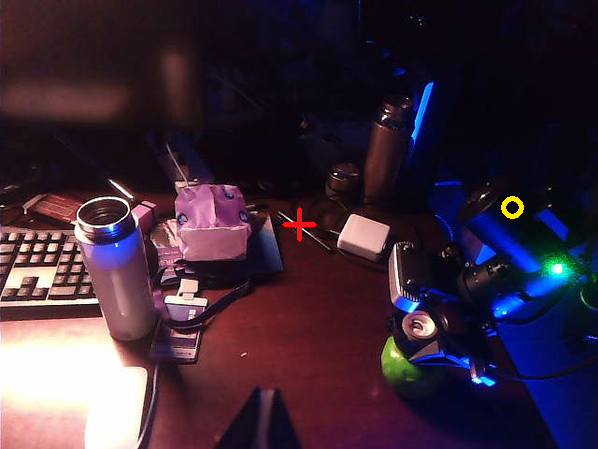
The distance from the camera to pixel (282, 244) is 75.6 centimetres.
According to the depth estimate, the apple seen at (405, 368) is 51.0 centimetres from the camera.
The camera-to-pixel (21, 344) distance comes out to 56.1 centimetres.
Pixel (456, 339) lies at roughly 43.4 centimetres from the camera.
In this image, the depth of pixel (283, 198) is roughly 86.0 centimetres.
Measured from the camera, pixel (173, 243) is 71.9 centimetres away.
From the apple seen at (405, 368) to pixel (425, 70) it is 76.2 centimetres.
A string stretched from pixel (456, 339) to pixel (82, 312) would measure 50.2 centimetres.
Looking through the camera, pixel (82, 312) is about 60.6 centimetres away.
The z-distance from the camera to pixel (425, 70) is 102.0 centimetres.
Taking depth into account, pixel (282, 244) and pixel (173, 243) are 18.6 centimetres apart.
